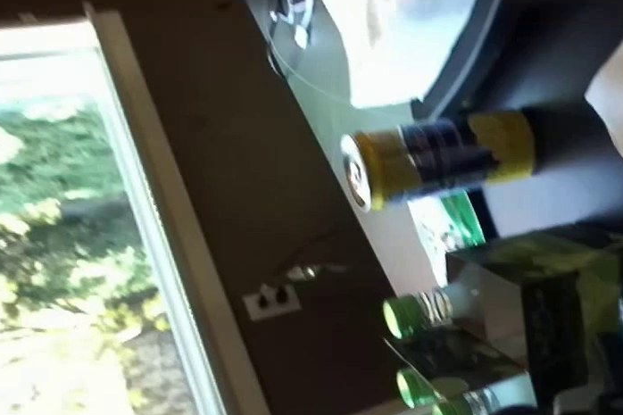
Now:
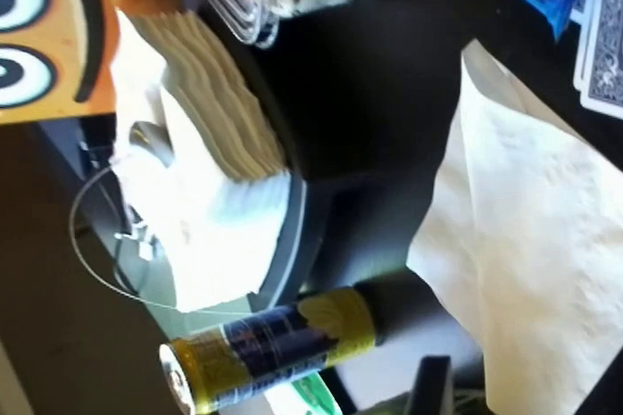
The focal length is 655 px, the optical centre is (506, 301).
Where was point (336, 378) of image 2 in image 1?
[481, 200]
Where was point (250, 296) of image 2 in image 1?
[414, 102]
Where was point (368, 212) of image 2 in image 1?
[553, 36]
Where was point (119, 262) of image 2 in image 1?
[271, 43]
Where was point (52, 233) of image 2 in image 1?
[202, 4]
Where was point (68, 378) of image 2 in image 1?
[212, 151]
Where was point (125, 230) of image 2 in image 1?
[281, 10]
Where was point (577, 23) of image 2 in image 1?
out of view
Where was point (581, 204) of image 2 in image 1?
out of view
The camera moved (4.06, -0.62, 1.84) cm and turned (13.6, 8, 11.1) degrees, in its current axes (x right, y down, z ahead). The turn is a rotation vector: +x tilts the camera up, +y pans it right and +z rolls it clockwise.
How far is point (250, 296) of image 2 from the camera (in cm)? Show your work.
Match in image 1: (414, 102)
Lens distortion: small
Corrected for the turn = (414, 102) rotated by (-13.6, -8, -11.1) degrees = (302, 289)
Shift in x = 302 - 250 = 52 px
Pixels from centre = 302 - 506 = -204 px
Depth = (focal length * move right - pixels from centre * move ahead) / shift = (655 * 4.06 - (-204) * 1.84) / 52 = (2659.3 - (-375.36)) / 52 = 3034.66 / 52 = 58.4 cm
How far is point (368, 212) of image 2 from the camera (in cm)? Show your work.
Match in image 1: (553, 36)
Lens distortion: small
Corrected for the turn = (553, 36) rotated by (-13.6, -8, -11.1) degrees = (427, 207)
Shift in x = 427 - 368 = 59 px
Pixels from centre = 427 - 506 = -79 px
Depth = (focal length * move right - pixels from centre * move ahead) / shift = (655 * 4.06 - (-79) * 1.84) / 59 = (2659.3 - (-145.36)) / 59 = 2804.66 / 59 = 47.5 cm
